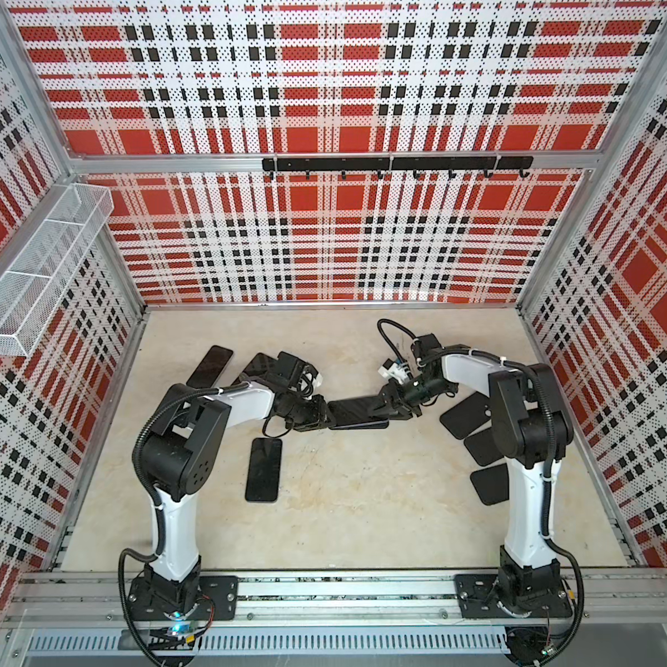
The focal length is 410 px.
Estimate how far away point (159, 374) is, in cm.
107.6
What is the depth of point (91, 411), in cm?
103.2
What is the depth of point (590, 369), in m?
0.991
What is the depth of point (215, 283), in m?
1.229
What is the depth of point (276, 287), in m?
1.258
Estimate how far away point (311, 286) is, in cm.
126.2
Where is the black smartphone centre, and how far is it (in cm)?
(262, 485), 88.3 cm
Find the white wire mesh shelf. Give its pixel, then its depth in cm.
(10, 320), 69.2 cm
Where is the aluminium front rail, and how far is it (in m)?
(318, 613), 0.741 m
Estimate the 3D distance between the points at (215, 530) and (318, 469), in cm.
24.6
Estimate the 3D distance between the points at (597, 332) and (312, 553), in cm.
82.1
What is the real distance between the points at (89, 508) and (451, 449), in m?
0.804
